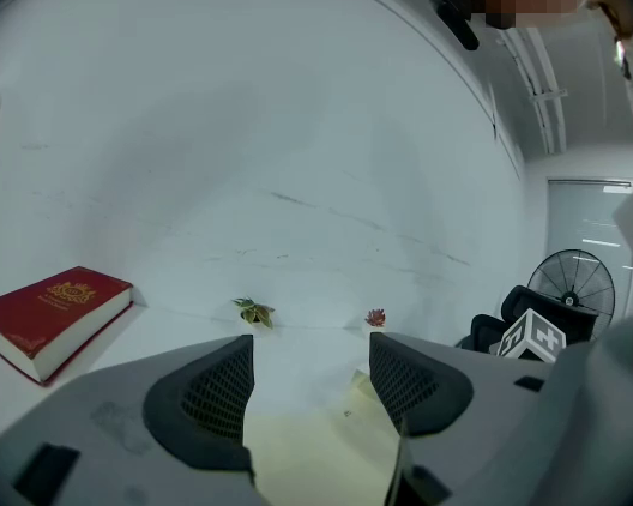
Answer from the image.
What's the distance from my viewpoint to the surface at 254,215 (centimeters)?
36.4 cm.
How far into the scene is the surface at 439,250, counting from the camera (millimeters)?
637 mm.
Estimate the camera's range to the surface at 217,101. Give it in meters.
0.286 m.
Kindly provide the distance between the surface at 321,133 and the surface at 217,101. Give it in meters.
0.250 m.
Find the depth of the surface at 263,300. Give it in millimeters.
400 mm.
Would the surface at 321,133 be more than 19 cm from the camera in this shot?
Yes.
